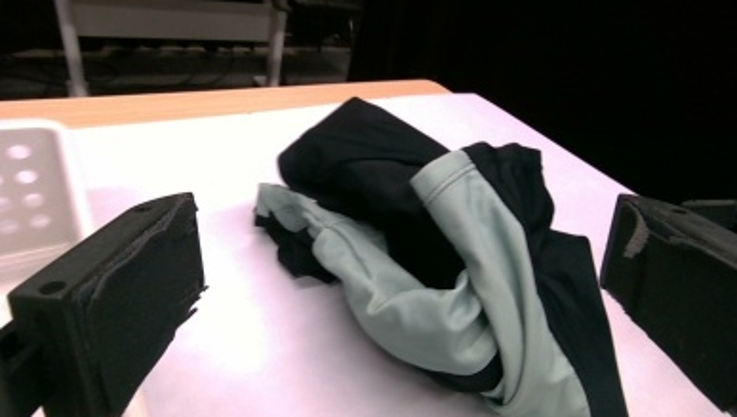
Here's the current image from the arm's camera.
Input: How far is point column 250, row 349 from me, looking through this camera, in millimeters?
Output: That's 237 mm.
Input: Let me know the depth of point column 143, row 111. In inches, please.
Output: Roughly 15.6 in.
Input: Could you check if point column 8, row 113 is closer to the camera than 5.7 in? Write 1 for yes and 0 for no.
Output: 0
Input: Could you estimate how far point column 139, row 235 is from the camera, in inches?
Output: That's 2.9 in.
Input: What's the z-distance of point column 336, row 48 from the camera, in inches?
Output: I'd say 96.5 in.
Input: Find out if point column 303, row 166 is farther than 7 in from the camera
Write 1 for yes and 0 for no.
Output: 1
